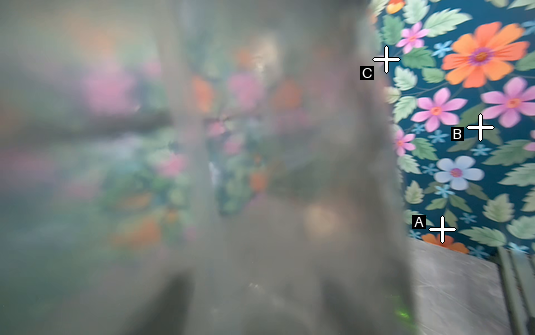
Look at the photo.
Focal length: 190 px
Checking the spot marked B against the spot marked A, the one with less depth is the spot marked B.
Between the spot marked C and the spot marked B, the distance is 259 mm.
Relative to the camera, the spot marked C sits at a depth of 499 mm.
